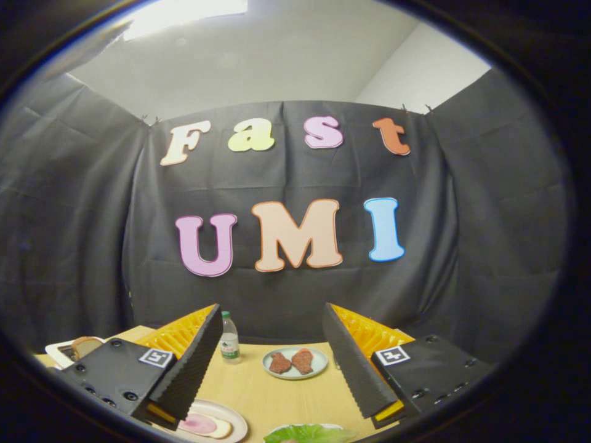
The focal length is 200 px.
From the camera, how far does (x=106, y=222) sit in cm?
67.7

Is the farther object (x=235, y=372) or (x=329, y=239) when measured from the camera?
(x=329, y=239)

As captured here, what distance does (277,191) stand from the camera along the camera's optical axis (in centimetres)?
85.5

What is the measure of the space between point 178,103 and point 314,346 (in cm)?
209.9

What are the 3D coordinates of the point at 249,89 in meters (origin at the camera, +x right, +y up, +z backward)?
(-0.357, 1.286, -1.316)

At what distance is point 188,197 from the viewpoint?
0.850 meters

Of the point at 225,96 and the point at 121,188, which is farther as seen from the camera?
the point at 225,96

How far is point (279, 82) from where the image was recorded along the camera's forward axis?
140.1 cm

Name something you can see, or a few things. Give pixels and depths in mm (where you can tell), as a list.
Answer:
- bread slice (85, 346)
- wooden counter (260, 387)
- bottle (229, 339): 487 mm
- plate (238, 424)

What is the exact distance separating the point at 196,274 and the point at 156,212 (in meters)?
0.418

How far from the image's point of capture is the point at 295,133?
35.97 inches

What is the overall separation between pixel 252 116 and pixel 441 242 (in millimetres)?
1234

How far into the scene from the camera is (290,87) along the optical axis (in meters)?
1.428

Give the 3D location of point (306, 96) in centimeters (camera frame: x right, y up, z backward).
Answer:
(12.8, 126.8, -145.2)

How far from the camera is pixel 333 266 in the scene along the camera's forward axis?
0.801 metres

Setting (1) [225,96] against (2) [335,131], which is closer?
(2) [335,131]

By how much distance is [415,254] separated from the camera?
805 millimetres

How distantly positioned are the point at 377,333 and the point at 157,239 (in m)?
1.004
